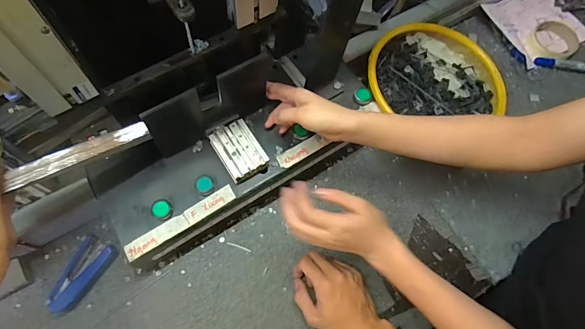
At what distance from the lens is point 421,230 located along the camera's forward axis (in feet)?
2.011

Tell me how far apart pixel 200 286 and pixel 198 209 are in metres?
0.126

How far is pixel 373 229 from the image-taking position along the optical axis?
45.6 cm

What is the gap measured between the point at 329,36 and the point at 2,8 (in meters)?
0.350

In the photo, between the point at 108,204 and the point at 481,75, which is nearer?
the point at 108,204

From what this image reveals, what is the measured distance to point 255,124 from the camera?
1.857 ft

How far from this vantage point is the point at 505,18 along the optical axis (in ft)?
2.589

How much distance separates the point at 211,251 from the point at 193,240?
34 millimetres

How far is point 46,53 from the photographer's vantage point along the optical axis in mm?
292

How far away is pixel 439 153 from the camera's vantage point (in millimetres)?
524

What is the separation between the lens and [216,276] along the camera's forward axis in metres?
0.554

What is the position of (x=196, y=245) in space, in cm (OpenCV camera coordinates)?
(-15.5, 12.9, 57.2)

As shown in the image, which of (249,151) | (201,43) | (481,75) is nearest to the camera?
(201,43)

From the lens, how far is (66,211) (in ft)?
1.607

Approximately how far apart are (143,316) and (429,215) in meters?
0.477

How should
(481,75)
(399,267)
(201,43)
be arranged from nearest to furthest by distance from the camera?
(201,43) < (399,267) < (481,75)

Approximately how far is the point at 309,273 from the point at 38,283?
16.08 inches

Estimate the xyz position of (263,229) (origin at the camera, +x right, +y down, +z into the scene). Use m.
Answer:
(-0.049, 0.105, 0.590)

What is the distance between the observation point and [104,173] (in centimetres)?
51.6

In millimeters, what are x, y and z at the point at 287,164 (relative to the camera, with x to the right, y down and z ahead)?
(-10, 0, 548)

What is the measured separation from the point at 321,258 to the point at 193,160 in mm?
240
